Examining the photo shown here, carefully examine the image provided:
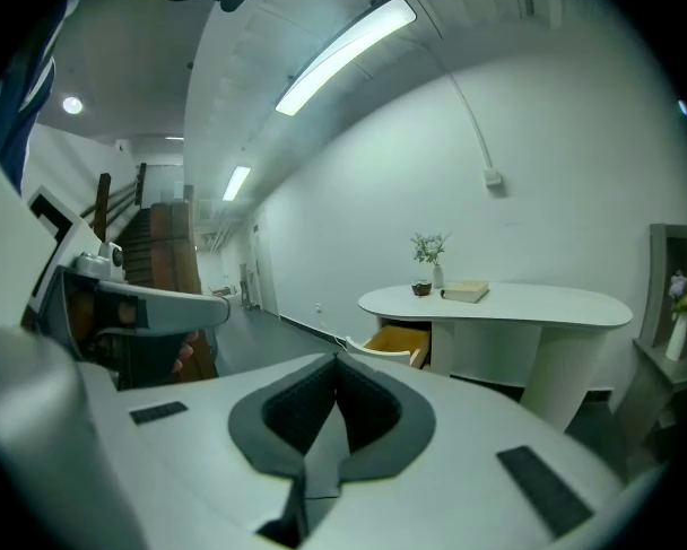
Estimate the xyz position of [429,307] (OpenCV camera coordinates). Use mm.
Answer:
(344, 131, 638)

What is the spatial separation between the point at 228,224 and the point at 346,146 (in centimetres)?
385.8

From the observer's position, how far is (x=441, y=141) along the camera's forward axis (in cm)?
84.9

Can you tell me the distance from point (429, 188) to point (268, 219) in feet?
8.682

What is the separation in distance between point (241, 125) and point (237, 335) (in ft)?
9.195

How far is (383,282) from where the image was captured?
4.418 feet

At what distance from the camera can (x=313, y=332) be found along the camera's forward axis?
2.189 m

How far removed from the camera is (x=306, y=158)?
181.3cm

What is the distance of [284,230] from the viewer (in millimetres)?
2397

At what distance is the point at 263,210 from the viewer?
9.484 ft

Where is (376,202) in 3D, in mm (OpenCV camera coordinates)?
(266, -569, 1275)

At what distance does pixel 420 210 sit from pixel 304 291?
1689 mm

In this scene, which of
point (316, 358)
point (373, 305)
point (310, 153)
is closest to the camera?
point (316, 358)

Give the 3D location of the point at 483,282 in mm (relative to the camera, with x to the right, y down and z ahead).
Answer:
(653, 40, 680)

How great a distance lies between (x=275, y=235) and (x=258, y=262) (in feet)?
3.713

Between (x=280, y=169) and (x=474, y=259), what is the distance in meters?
2.702

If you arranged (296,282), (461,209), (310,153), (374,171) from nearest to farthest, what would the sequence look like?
(461,209) → (374,171) → (310,153) → (296,282)

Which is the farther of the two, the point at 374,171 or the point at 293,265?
the point at 293,265

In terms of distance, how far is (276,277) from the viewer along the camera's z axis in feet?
9.281

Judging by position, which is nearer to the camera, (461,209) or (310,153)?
(461,209)

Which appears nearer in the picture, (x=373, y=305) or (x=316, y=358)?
(x=316, y=358)

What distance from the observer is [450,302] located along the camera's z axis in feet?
2.155

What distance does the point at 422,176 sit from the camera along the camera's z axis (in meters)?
0.994
